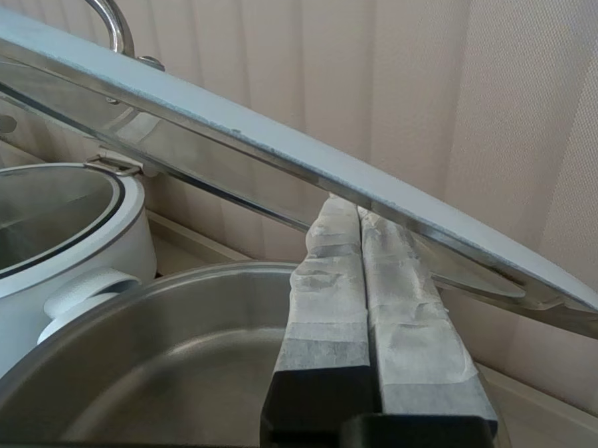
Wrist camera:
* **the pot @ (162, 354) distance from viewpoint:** 0.390 m
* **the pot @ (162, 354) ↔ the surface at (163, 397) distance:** 0.041 m
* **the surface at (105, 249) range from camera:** 0.446 m
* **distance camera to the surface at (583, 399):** 0.341 m
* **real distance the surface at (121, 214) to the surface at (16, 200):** 0.231 m
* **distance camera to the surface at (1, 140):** 1.016 m
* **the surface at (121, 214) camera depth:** 0.483 m
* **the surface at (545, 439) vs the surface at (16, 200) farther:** The surface at (16, 200)
